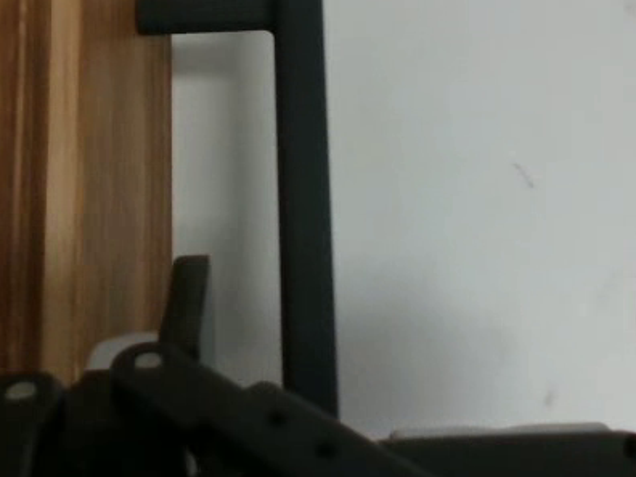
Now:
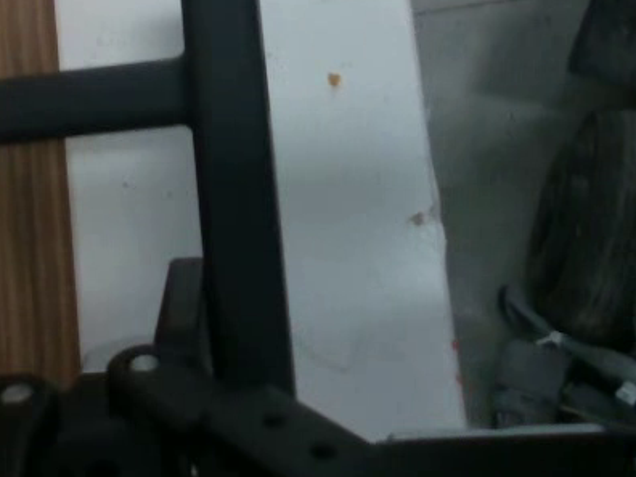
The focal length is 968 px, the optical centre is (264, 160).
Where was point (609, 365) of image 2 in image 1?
out of view
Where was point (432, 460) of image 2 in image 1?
on the gripper
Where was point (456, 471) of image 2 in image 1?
on the gripper
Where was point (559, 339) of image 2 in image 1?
out of view
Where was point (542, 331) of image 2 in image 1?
out of view
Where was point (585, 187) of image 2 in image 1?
out of view
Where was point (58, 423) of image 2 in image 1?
on the gripper
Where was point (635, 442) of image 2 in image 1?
on the gripper
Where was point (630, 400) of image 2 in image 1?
out of view
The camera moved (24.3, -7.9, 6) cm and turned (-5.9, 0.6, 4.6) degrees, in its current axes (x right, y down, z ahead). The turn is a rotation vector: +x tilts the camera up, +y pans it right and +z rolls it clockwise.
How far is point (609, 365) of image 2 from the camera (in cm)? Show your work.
Same point in image 1: out of view, so can't triangulate
Depth by eye: about 59.8 cm
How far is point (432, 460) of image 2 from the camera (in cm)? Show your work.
Same point in image 1: it moves with the camera, so can't triangulate
Depth by eye: about 11.4 cm
